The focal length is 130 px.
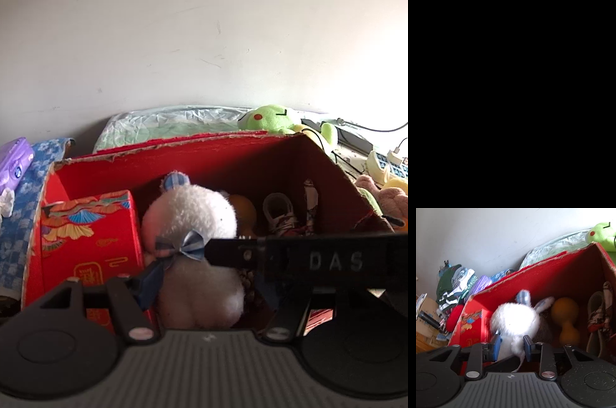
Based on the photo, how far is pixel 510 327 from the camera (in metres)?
0.17

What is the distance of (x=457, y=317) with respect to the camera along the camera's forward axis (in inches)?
23.17

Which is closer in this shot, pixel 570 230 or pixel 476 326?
pixel 476 326

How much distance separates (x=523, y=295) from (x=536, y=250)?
1.224 feet

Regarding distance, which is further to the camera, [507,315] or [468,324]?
[468,324]

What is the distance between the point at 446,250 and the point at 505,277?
76.4 cm

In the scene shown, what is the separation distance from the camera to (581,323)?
0.21 m

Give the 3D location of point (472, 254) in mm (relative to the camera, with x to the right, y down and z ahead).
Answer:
(-266, -331, 723)

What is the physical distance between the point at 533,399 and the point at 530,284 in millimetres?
209

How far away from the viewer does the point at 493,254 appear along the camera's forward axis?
2.228 ft

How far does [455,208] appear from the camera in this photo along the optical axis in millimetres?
458

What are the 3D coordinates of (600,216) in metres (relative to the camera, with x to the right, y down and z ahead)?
(0.330, -0.346, 0.319)

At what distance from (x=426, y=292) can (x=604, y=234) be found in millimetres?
2024

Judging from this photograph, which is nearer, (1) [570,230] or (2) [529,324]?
(2) [529,324]

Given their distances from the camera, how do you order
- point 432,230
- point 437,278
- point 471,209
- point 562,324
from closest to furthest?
point 562,324, point 471,209, point 432,230, point 437,278

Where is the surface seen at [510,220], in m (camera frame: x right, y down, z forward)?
(-0.020, -0.388, 0.477)

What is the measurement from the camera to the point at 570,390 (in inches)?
1.73

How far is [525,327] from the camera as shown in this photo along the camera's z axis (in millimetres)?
172

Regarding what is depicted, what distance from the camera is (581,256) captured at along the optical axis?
16.2cm

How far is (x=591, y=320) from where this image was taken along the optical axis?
172mm

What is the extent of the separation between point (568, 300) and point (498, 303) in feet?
0.52

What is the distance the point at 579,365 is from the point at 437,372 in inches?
2.99

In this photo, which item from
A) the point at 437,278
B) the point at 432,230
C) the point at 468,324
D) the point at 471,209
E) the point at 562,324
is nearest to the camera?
the point at 562,324
